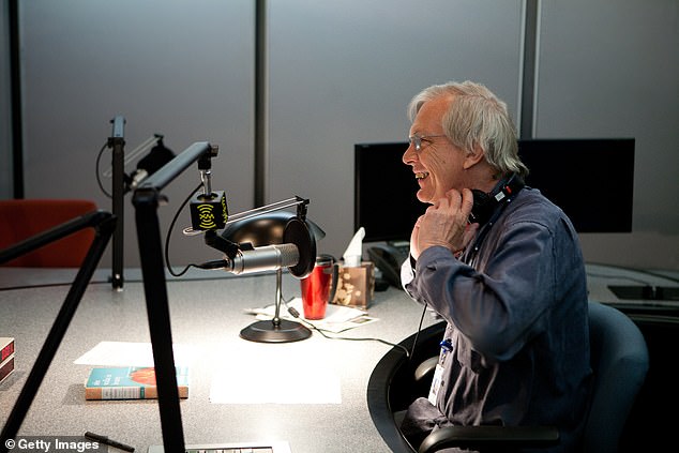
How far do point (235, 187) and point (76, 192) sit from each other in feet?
2.53

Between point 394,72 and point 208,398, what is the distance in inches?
105

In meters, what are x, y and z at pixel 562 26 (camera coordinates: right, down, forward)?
(1.12, -1.00, 4.04)

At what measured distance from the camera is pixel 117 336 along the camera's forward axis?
2123 mm

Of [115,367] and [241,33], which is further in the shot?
[241,33]

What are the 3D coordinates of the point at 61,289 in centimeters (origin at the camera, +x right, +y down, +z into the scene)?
(-91, 21, 266)

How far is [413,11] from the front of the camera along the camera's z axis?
4.04 metres

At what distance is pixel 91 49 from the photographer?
3.88 m

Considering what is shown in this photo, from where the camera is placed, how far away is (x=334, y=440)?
4.88 ft

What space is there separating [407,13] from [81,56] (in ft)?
5.26

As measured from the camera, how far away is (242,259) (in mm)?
1840

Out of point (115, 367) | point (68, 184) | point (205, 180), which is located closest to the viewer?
point (205, 180)

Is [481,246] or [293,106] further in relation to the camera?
[293,106]

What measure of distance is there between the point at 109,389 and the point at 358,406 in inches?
20.2

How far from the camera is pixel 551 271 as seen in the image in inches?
59.0

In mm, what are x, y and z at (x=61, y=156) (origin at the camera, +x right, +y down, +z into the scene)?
(-1352, -339, 3930)

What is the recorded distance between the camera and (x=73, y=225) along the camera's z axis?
92cm

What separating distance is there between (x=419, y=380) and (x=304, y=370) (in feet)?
1.02

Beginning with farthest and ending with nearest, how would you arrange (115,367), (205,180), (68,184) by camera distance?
(68,184), (115,367), (205,180)

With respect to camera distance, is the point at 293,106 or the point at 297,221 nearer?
the point at 297,221

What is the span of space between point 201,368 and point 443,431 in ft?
2.16

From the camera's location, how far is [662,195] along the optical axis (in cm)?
405

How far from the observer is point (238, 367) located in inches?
74.7
